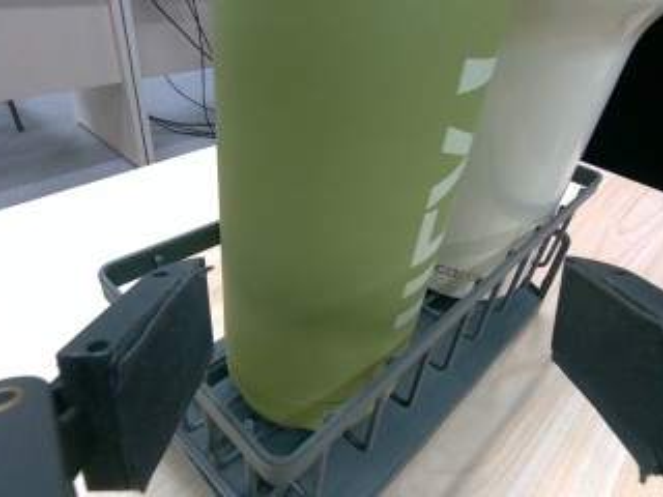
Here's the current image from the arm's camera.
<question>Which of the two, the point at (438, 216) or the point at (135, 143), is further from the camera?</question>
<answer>point at (135, 143)</answer>
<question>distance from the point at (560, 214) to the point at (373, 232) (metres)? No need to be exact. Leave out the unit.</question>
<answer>0.13</answer>
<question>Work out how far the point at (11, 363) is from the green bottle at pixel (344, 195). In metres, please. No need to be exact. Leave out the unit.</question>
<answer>0.23</answer>
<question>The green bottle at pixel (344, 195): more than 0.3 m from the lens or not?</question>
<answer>No.</answer>
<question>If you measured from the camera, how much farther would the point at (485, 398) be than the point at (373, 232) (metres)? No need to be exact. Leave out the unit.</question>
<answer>0.13</answer>
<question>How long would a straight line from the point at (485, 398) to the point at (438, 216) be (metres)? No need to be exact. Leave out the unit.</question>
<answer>0.16</answer>
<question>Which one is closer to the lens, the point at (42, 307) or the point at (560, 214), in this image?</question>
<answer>point at (560, 214)</answer>
